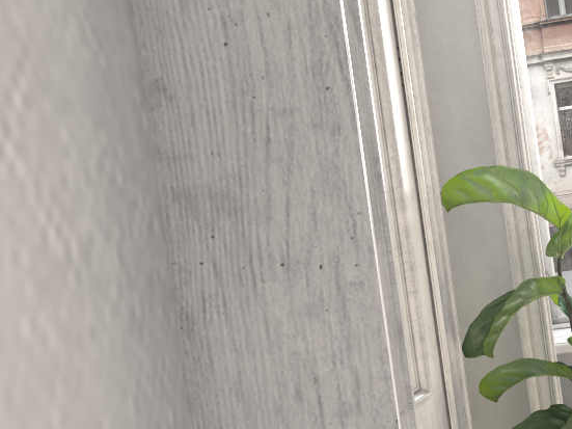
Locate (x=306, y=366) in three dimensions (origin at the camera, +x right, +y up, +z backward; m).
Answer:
(0.01, -0.04, -0.23)

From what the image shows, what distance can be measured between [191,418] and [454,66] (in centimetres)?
302

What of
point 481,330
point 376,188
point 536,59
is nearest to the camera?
point 376,188

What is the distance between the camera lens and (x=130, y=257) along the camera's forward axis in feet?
0.68

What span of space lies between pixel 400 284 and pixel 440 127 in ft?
3.11

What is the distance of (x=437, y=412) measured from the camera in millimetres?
2445

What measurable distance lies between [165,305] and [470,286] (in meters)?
3.03

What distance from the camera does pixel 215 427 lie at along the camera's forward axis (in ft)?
0.77

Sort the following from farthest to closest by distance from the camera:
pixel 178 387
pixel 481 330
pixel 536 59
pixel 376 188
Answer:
pixel 536 59
pixel 481 330
pixel 376 188
pixel 178 387

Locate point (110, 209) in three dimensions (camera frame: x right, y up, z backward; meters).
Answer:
(-0.04, 0.00, -0.20)

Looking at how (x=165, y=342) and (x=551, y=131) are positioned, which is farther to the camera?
(x=551, y=131)

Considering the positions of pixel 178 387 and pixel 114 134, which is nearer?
pixel 114 134

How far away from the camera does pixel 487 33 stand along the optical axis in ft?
10.1

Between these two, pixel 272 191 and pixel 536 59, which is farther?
pixel 536 59

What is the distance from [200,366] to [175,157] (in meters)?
0.05

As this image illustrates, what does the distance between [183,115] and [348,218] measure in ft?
0.16

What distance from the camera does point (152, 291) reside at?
0.72 feet

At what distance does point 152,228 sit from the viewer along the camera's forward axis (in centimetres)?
22

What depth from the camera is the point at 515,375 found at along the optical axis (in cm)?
277

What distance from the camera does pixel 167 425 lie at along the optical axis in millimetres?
217

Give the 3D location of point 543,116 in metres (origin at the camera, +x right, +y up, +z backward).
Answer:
(1.02, 0.39, -3.59)

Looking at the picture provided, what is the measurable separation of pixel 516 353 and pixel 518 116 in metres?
0.82

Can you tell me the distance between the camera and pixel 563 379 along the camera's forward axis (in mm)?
3404
